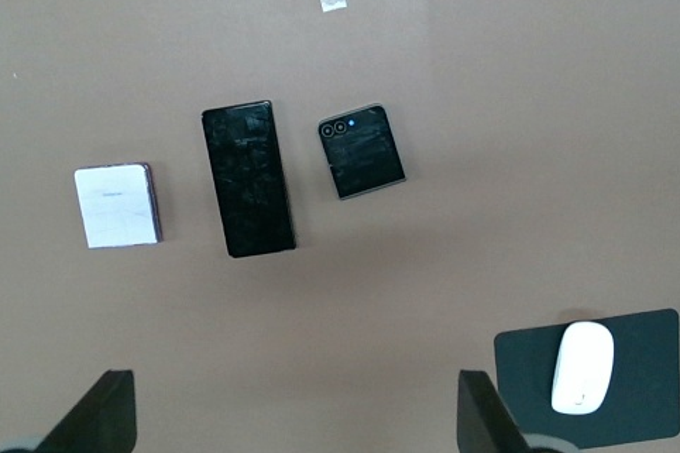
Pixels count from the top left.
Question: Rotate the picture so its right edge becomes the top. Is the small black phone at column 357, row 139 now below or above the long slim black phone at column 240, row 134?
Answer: above

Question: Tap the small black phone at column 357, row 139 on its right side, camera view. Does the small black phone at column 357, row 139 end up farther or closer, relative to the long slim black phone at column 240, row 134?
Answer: closer

